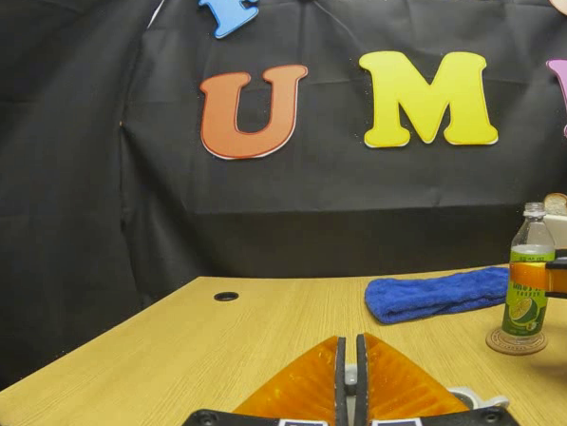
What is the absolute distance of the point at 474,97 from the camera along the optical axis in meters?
0.597

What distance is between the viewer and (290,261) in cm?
73.2

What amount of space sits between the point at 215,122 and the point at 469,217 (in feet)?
2.326

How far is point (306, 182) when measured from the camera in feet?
2.338

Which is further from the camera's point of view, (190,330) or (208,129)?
(208,129)

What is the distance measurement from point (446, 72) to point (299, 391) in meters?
0.817

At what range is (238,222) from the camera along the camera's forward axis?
2.464 ft

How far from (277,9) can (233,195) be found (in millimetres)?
669

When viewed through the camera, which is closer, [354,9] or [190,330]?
[190,330]

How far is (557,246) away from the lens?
0.416 meters

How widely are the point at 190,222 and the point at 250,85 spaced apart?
448 mm

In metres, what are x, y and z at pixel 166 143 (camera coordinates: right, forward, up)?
(-0.337, 0.796, 0.218)

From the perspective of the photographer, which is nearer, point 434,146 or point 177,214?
point 434,146

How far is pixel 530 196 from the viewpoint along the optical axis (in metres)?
0.561

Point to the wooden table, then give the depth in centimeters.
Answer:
(197, 359), 35.2 centimeters

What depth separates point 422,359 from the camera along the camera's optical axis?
30.1 cm

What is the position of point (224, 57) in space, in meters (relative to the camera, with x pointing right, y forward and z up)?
(-0.200, 0.790, 0.518)

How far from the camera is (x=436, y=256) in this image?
64.6 centimetres

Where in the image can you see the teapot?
(477, 398)
